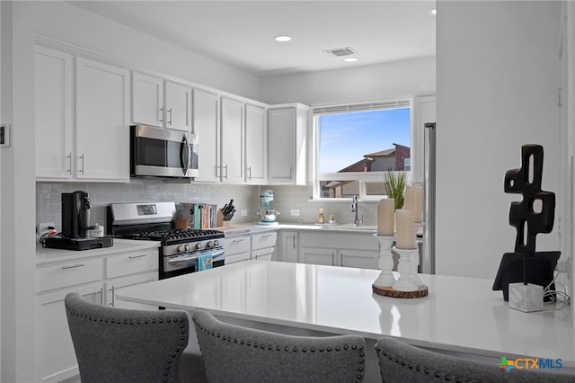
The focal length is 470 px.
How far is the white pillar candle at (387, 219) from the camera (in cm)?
176.7
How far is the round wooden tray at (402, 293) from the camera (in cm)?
171.9
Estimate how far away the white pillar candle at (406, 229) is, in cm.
169.4
